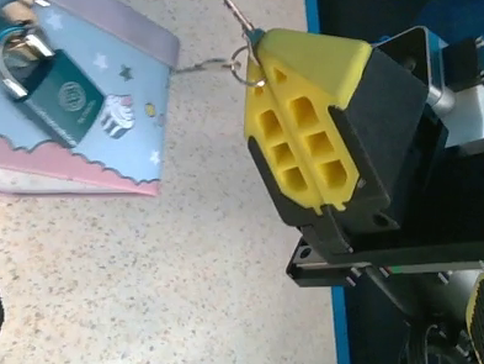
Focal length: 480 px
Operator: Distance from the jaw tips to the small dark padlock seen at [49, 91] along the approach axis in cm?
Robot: 7.7
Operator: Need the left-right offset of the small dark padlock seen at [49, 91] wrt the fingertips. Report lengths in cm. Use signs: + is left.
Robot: +6.1
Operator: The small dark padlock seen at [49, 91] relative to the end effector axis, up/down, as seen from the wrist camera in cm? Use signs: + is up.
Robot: +0.9
